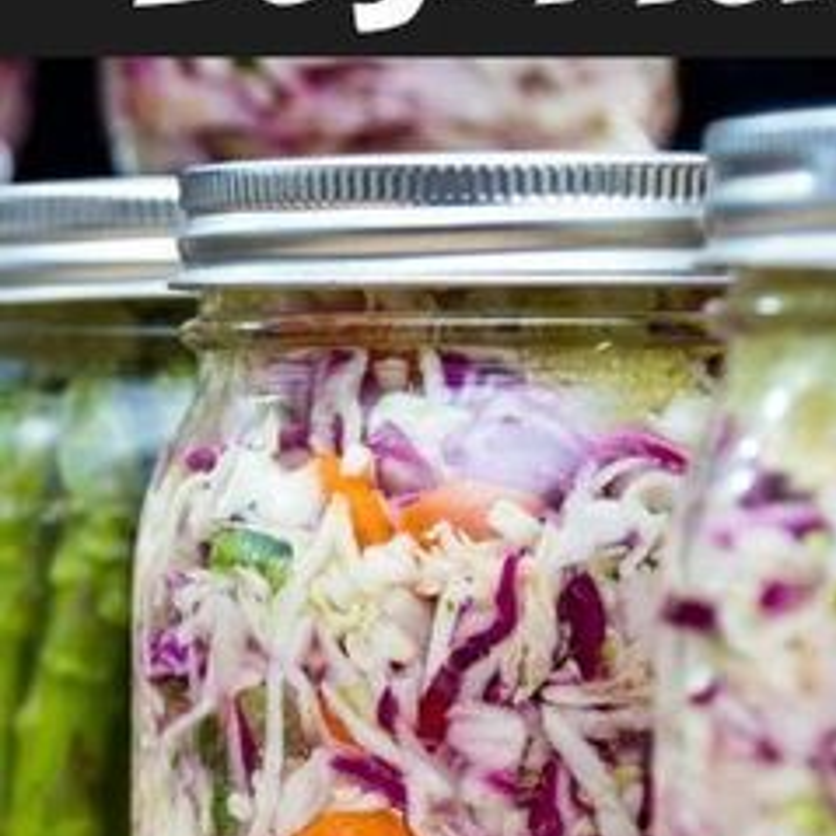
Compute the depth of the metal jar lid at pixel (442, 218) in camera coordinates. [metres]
0.727

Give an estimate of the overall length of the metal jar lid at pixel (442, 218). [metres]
0.079

